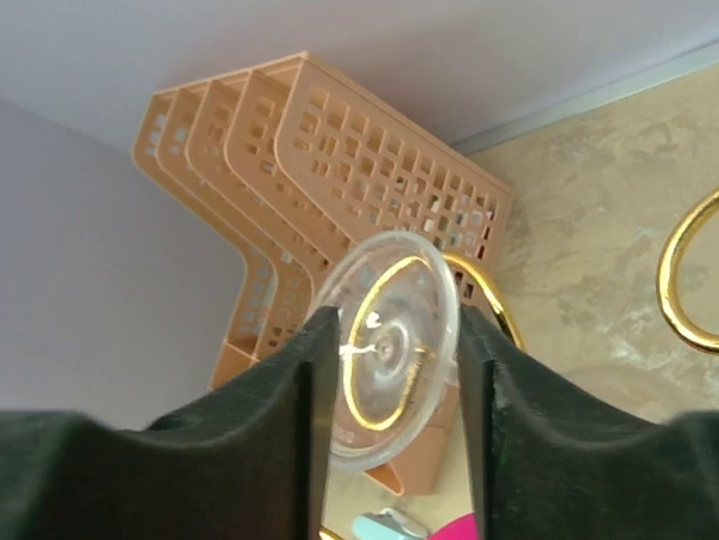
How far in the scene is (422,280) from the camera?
15.1cm

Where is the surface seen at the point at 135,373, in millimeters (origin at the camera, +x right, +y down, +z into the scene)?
(-291, 135, 746)

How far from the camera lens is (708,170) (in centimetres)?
42.3

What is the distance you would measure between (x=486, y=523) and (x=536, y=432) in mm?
37

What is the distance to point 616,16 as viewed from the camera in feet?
1.49

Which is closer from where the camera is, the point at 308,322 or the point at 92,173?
the point at 308,322

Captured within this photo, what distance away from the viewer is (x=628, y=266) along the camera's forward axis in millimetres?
453

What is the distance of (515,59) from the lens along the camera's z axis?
1.715 ft

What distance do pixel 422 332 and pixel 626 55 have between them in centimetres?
47.0

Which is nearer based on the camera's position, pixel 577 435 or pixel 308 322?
pixel 577 435

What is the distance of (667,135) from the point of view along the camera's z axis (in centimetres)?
45.7

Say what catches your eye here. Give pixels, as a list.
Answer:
- clear wine glass (391, 350)

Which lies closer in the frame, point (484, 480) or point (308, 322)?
point (484, 480)

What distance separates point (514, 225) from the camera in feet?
1.82

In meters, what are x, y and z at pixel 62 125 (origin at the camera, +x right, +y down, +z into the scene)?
(-0.380, -0.186, 0.732)

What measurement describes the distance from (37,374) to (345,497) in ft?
1.27

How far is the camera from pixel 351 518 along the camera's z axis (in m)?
0.61

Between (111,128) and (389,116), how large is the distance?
17.64 inches
